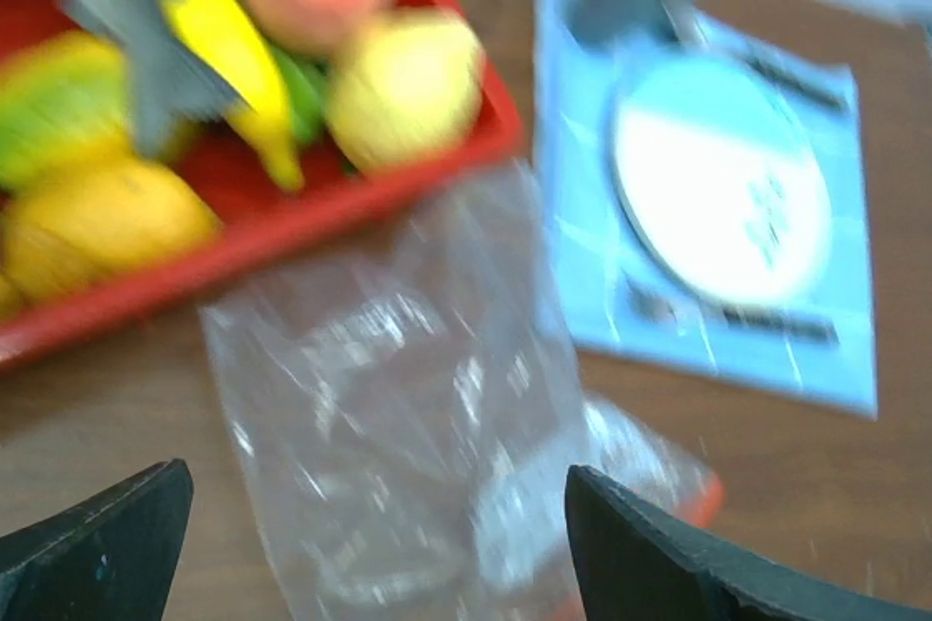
- Quick sanity check: is the lemon @ (401, 78) closer than 10 centimeters to the end effector tips? Return JSON.
- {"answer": false}
- Quick sanity check: is the banana @ (243, 55) closer than 10 centimeters to the end effector tips? Return JSON.
- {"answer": false}
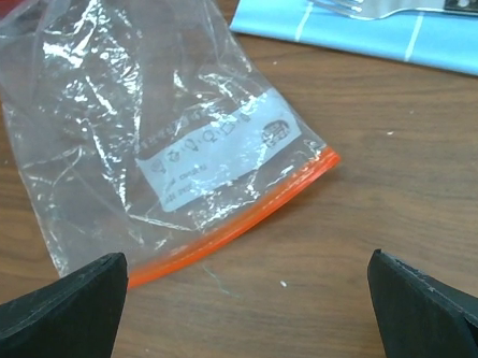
- Quick sanity check: is the fork @ (414, 0) closer than 40 centimeters to the end effector tips? Return JSON.
- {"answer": true}
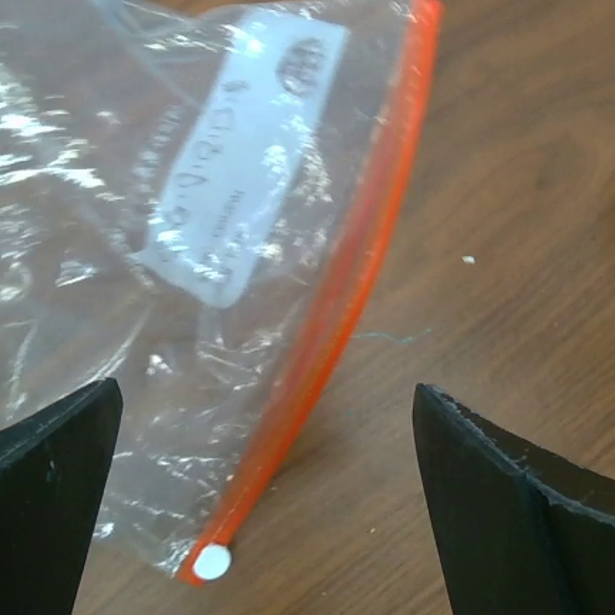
- Quick sanity check: is the white slider @ (211, 563) closer than 6 centimeters to the end effector tips? Return JSON.
- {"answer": false}
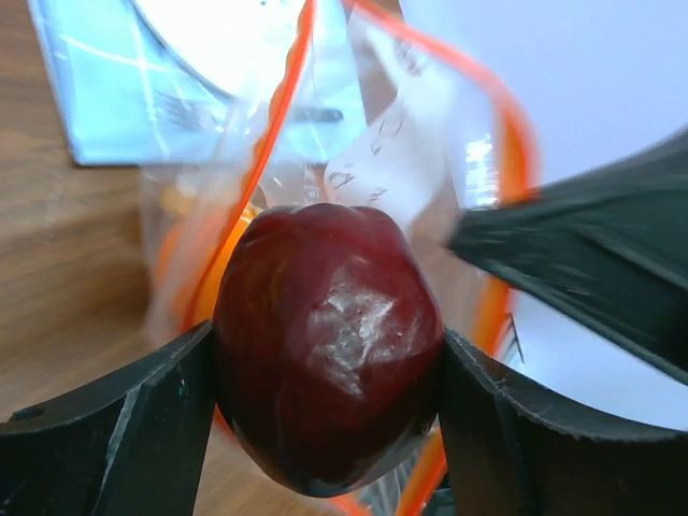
- Quick sanity check: is the dark red fruit @ (328, 356) closer than 3 centimeters to the end effector tips? Return JSON.
- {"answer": false}
